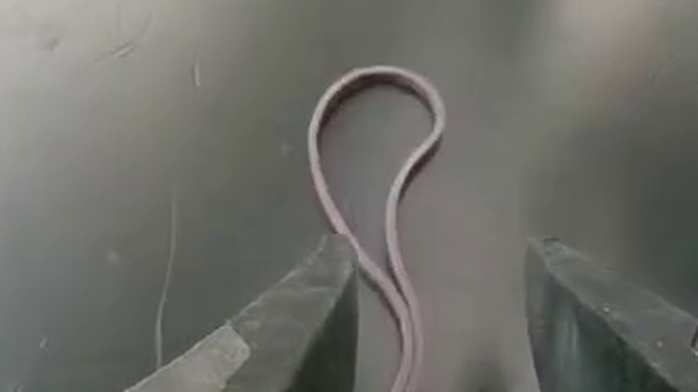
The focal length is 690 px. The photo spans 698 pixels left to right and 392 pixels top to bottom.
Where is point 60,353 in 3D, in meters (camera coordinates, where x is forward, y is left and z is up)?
(0.129, 0.053, -0.028)

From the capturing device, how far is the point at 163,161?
0.499 ft

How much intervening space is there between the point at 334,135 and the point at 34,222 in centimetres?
6.5

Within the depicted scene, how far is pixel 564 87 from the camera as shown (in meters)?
0.164

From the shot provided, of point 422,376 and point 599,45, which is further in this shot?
point 599,45

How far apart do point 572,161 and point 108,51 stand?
0.115 metres

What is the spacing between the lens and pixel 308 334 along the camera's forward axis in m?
0.073

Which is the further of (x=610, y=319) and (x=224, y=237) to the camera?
(x=224, y=237)

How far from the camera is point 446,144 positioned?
154 millimetres

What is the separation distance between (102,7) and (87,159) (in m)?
0.049

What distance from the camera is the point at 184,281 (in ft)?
0.448

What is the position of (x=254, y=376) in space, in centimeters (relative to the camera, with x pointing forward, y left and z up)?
(6.5, 0.9, -1.7)

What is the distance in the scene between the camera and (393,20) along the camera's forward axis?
0.577 ft

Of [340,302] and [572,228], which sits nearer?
[340,302]

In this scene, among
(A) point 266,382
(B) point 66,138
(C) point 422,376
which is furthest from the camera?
(B) point 66,138

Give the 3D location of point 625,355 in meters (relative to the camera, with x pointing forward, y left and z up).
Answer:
(0.071, -0.029, -0.017)

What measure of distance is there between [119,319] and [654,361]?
0.325 ft

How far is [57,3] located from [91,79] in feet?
0.099

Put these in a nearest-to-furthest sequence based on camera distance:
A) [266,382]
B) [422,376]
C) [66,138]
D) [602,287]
[266,382], [602,287], [422,376], [66,138]

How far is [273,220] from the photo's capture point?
0.144 meters

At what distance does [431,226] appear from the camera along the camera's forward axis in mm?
143

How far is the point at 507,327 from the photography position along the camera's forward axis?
0.431ft
